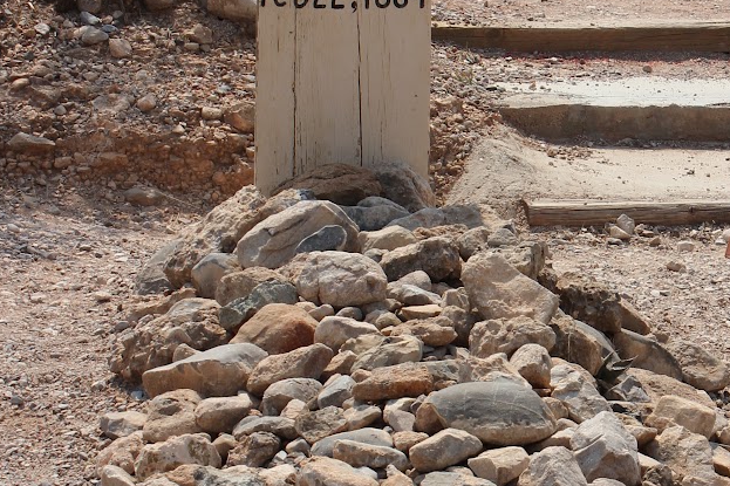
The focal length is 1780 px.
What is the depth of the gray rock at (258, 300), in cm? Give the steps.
Edge pixels: (219, 322), (292, 284)
Real size: about 20.0 cm
Size in the image = sqrt((292 - 219)^2 + (322 - 284)^2) = 82 px
Distance from the camera = focal length * real size / size in the image = 1780 * 20.0 / 82 = 434.1 cm
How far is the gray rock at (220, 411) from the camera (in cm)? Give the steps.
Edge pixels: (194, 418), (254, 408)
Real size: about 13.4 cm
Size in the image = sqrt((254 - 194)^2 + (418 - 408)^2) = 61 px
Distance from the camera = focal length * real size / size in the image = 1780 * 13.4 / 61 = 391.0 cm
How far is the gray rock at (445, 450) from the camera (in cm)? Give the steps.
Edge pixels: (409, 460), (481, 441)
Real size: about 15.3 cm
Size in the image = sqrt((481 - 409)^2 + (460 - 441)^2) = 74 px
Distance from the camera = focal length * real size / size in the image = 1780 * 15.3 / 74 = 368.0 cm
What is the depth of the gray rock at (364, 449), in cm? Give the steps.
Edge pixels: (312, 447), (407, 459)
Real size: about 19.6 cm
Size in the image = sqrt((407 - 312)^2 + (459 - 447)^2) = 96 px
Distance from the camera = focal length * real size / size in the image = 1780 * 19.6 / 96 = 363.4 cm
